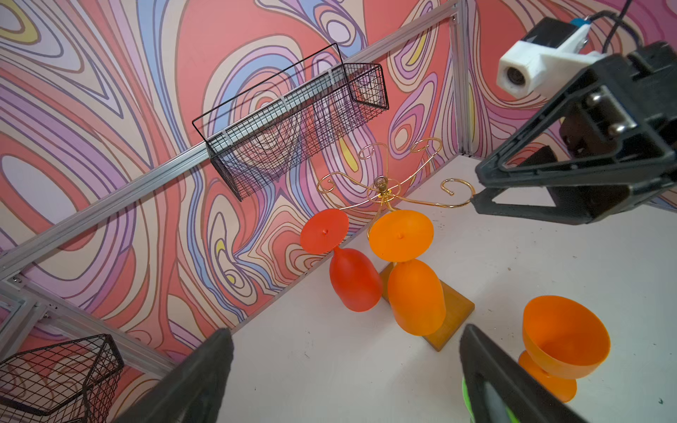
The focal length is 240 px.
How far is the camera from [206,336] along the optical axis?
0.708m

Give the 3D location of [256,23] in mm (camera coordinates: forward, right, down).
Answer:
(515, -183, -376)

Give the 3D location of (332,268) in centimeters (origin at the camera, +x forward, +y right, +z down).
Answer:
(38.2, -1.3, 9.1)

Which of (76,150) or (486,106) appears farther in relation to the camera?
(486,106)

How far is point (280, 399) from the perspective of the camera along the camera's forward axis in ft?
1.735

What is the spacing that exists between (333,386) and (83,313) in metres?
0.579

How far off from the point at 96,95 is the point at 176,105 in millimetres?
123

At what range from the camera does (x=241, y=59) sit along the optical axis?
1.715 ft

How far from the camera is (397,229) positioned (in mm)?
289

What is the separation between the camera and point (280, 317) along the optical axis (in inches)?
27.04

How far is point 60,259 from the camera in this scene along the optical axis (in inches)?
19.18

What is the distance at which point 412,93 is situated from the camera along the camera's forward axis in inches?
29.82

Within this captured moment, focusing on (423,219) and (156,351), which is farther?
(156,351)

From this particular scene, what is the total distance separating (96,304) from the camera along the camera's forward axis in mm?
544

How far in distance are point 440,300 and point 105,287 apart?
2.343 ft

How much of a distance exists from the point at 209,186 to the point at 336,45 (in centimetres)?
46.1

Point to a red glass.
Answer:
[354, 281]

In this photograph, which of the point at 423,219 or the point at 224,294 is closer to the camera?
the point at 423,219
